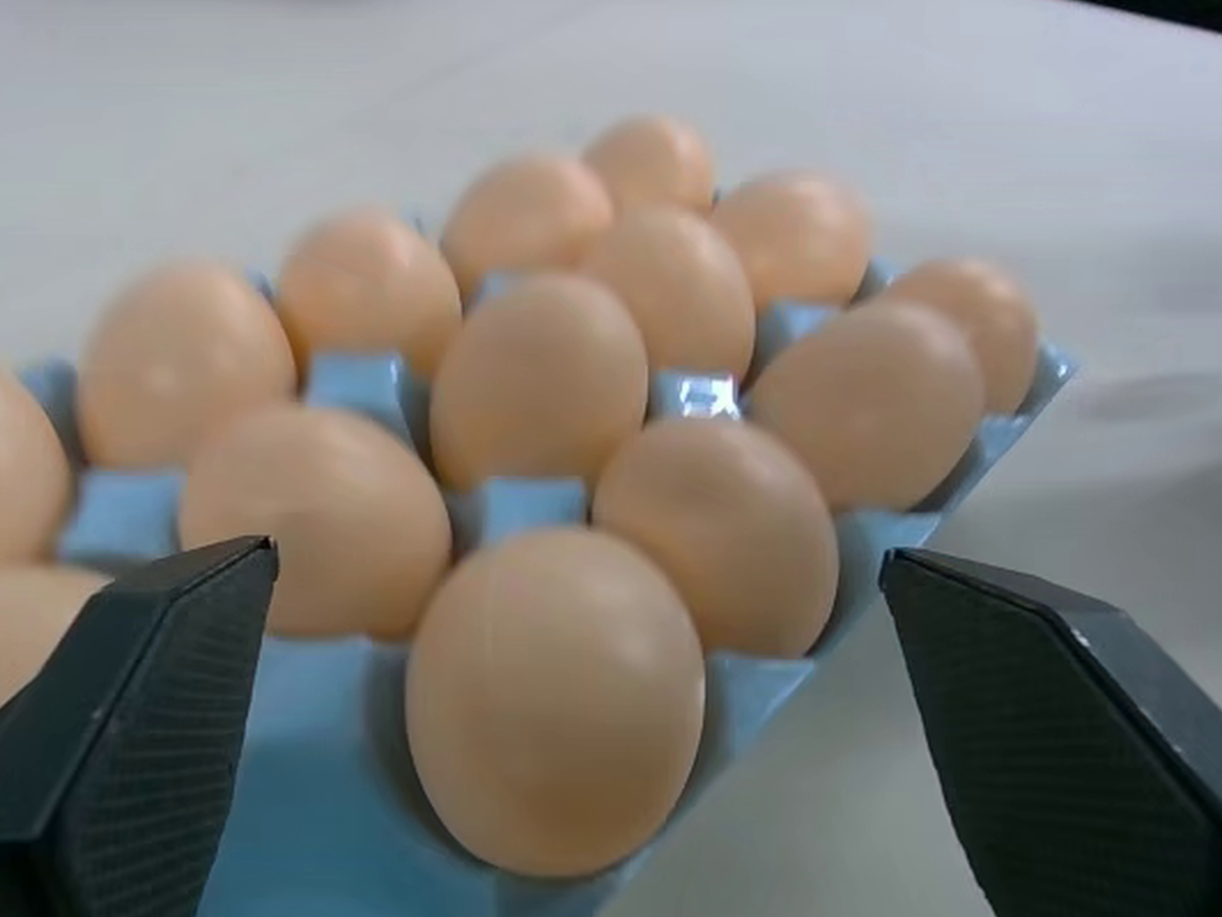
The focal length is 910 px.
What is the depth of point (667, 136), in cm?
23.4
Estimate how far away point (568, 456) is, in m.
0.159
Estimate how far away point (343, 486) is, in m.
0.138
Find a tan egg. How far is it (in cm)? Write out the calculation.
Position in the image: (557, 656)
Edges: (407, 703), (704, 703)
Size in the image = 704 - 407 = 297 px
Actual size ~ 3.8 cm
Depth = focal length * actual size / size in the image = 910 * 3.8 / 297 = 11.6 cm
